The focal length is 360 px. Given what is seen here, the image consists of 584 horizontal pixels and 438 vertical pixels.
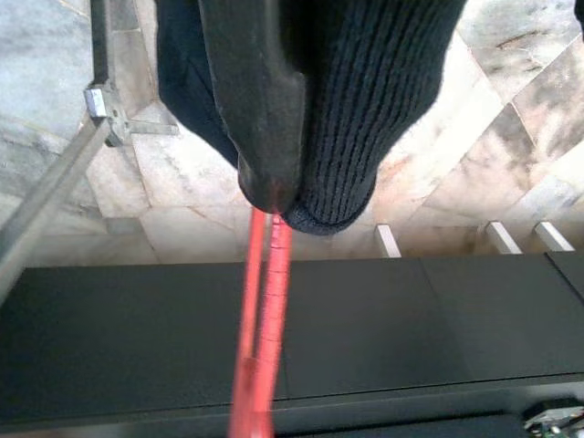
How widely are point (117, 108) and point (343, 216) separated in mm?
465

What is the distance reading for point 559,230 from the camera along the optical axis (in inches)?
49.51

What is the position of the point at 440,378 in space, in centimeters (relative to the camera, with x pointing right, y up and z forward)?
(27.6, -29.4, 67.4)

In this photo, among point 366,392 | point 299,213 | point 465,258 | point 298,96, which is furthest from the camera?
point 465,258

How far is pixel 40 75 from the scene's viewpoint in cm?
70.1

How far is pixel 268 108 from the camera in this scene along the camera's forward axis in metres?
0.06

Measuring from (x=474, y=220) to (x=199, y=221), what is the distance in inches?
33.84

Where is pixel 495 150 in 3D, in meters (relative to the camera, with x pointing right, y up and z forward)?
(0.549, 0.193, 0.976)

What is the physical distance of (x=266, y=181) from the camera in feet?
0.24

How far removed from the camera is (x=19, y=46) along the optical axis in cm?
66.4

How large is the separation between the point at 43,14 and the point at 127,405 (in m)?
0.69

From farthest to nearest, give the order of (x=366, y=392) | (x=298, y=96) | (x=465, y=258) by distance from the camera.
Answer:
(x=465, y=258) → (x=366, y=392) → (x=298, y=96)

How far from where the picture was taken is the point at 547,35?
0.78 m

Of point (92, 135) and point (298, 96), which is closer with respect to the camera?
point (298, 96)

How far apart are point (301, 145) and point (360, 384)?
67.0cm

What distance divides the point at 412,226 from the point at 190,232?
68.2 centimetres

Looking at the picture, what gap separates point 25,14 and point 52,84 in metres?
0.12

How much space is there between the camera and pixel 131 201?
93.6cm

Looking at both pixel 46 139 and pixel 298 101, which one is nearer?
pixel 298 101

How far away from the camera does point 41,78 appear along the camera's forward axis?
0.70 metres

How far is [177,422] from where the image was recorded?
0.57 meters

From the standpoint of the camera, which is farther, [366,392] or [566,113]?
[566,113]

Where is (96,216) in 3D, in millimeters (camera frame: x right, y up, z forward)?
(-522, 12, 956)
